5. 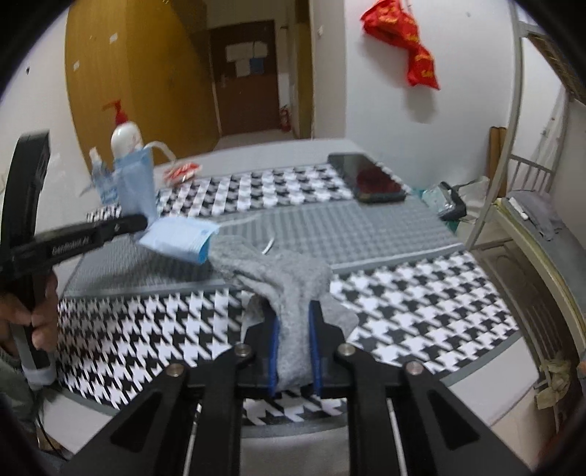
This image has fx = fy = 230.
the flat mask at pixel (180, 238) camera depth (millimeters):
183
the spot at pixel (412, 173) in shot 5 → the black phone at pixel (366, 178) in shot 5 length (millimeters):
1373
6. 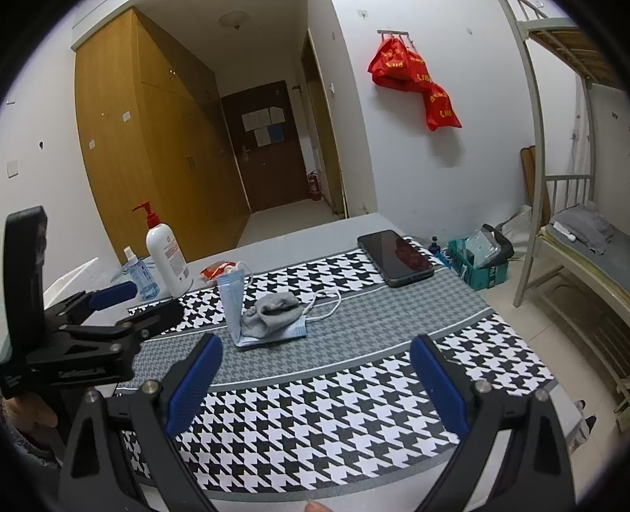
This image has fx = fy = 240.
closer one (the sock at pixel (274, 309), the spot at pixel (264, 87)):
sock at pixel (274, 309)
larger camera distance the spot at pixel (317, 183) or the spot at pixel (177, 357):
spot at pixel (317, 183)
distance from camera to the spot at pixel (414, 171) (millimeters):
1260
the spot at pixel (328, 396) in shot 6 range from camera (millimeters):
207
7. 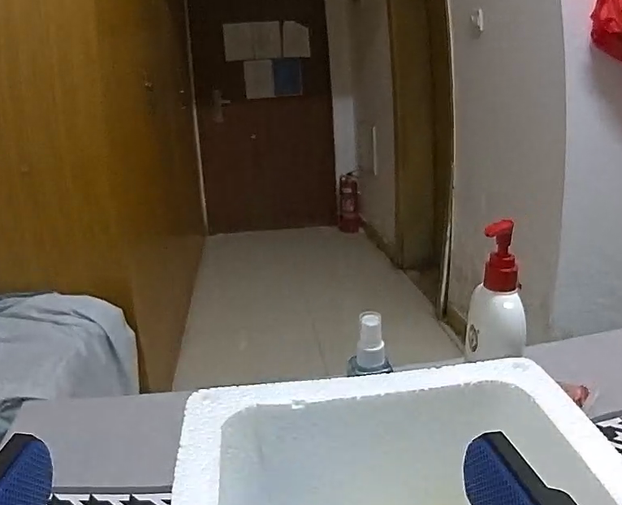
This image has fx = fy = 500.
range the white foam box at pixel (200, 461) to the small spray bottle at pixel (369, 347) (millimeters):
225
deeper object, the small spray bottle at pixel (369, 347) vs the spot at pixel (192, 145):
spot at pixel (192, 145)
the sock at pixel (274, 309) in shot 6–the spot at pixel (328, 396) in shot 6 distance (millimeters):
127
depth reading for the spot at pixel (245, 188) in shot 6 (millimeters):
3690
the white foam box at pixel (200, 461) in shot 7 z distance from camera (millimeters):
182
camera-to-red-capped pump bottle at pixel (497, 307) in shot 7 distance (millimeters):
367
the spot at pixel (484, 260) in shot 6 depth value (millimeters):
1225
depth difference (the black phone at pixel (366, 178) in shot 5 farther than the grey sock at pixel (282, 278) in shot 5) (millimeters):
205
